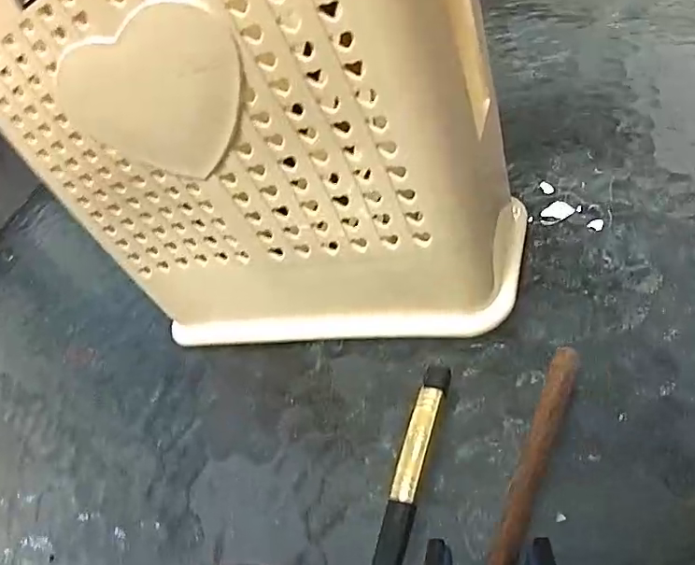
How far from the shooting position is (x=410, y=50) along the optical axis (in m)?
0.111

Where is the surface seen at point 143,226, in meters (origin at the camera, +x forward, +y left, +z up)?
(0.177, 0.066, 0.020)

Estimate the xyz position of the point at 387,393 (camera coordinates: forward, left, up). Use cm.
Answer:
(16.9, -1.2, -3.3)

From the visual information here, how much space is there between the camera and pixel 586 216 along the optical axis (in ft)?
0.626

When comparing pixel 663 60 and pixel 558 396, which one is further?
pixel 663 60

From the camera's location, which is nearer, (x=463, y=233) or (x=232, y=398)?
(x=463, y=233)

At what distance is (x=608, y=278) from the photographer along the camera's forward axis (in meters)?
0.167

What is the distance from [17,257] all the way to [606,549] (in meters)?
0.443

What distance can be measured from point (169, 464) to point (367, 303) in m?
0.087

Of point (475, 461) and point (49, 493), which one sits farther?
point (49, 493)

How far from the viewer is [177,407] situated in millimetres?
203

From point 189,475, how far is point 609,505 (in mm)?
131

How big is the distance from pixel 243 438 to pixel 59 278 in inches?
8.62

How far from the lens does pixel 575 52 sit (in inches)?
11.37

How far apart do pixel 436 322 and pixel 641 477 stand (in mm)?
76

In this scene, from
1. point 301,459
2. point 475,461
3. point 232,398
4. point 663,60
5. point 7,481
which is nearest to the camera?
point 475,461

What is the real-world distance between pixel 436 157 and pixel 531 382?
0.224ft

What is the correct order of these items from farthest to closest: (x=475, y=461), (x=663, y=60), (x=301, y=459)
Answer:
1. (x=663, y=60)
2. (x=301, y=459)
3. (x=475, y=461)

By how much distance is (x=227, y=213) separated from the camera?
16.1cm

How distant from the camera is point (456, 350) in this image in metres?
0.170

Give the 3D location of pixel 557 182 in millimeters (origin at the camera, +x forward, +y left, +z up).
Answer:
(210, -78, 41)

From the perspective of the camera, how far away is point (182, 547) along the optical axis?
160 mm

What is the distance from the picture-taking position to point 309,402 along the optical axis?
7.03 inches
